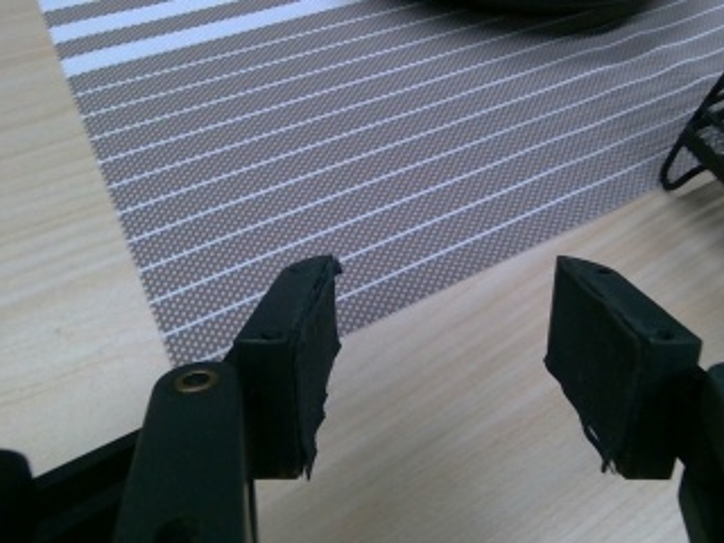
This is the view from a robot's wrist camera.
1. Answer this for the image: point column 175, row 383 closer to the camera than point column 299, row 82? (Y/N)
Y
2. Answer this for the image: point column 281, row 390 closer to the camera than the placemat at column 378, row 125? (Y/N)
Y
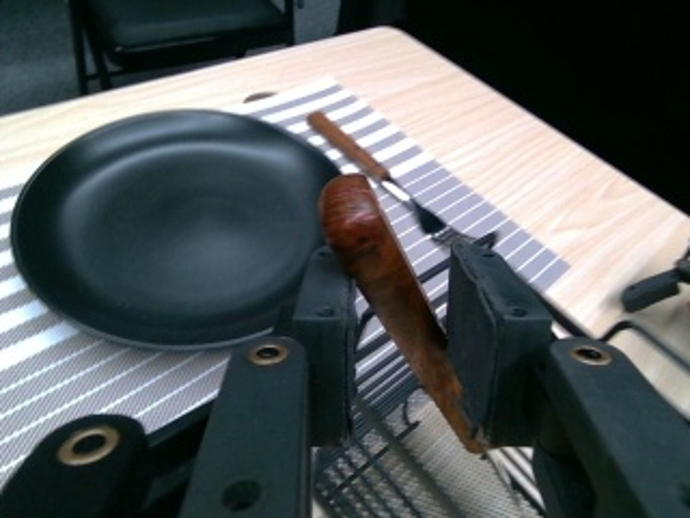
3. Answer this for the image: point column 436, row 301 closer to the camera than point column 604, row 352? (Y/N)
N
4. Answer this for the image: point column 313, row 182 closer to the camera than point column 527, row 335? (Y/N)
N
